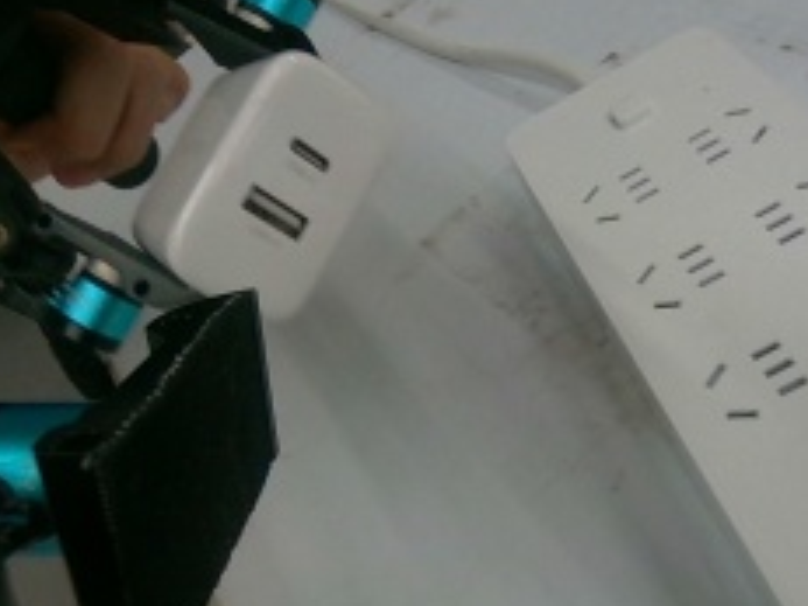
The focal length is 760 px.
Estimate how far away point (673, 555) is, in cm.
20.7
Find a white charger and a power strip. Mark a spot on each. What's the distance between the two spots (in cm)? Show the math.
White charger: at (257, 190), depth ≈ 13.9 cm
Power strip: at (729, 225), depth ≈ 22.4 cm
Gap across the image ≈ 11.3 cm
Depth gap = 22.4 - 13.9 = 8.5 cm
Distance = √(gap across the image² + depth gap²) = √(11.3² + 8.5²) = 14.1 cm
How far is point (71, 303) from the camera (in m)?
0.160
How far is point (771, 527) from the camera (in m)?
0.172
